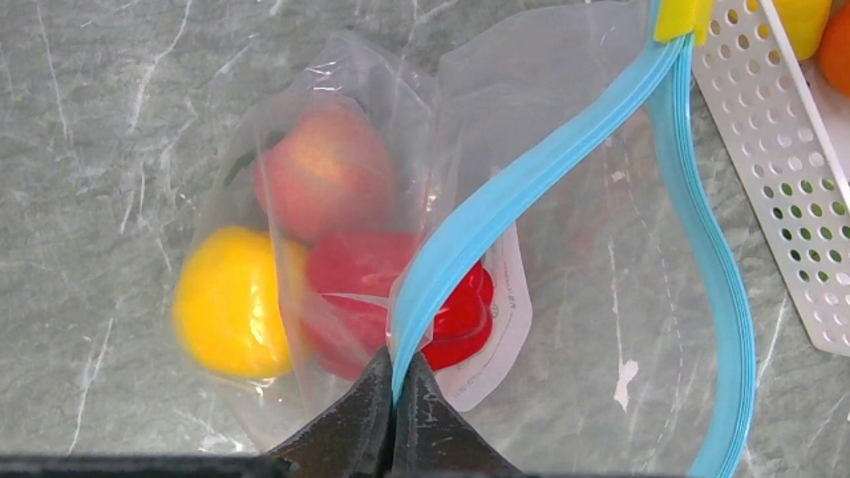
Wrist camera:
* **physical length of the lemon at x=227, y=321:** 71 millimetres
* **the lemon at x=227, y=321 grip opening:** 49 millimetres
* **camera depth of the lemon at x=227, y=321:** 262 millimetres
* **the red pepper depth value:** 270 millimetres
